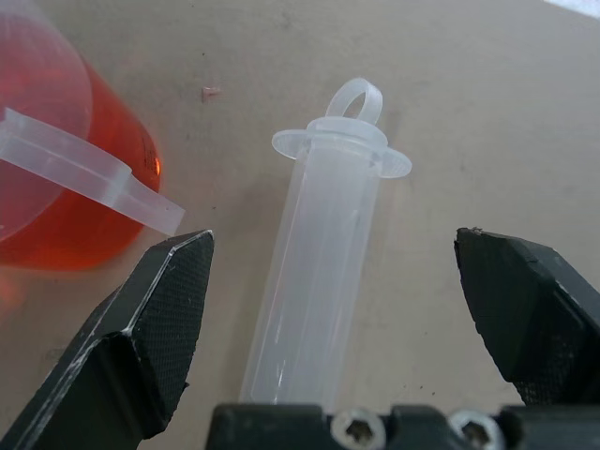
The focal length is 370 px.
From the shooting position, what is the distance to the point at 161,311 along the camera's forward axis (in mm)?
68

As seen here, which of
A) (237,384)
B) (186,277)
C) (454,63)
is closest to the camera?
(186,277)

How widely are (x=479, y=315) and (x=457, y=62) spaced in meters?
0.130

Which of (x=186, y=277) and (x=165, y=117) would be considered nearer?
(x=186, y=277)

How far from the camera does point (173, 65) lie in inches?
6.63

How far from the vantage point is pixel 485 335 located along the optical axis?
0.083 metres

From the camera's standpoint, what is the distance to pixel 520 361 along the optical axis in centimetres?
7.1

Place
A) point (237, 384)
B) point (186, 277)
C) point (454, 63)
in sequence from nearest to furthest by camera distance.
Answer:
point (186, 277)
point (237, 384)
point (454, 63)

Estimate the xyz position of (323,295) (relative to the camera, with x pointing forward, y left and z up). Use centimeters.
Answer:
(13.4, -1.0, -2.5)

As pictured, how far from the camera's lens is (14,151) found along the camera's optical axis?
0.288ft

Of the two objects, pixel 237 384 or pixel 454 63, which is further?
pixel 454 63

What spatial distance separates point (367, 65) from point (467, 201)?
0.246ft

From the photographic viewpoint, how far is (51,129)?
3.66 inches

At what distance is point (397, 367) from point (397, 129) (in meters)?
0.095

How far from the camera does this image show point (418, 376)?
5.21 inches

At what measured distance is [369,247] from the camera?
143 mm

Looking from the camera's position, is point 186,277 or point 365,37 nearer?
point 186,277

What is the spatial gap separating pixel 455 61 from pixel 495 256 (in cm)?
12.2

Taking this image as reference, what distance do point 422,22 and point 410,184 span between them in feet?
0.273

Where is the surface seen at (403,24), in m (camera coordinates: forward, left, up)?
(0.172, -0.051, 0.095)

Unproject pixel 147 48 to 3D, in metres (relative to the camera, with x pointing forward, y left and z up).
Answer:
(0.171, 0.069, 0.083)

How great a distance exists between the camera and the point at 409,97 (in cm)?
16.1

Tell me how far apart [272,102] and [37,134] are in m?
0.096
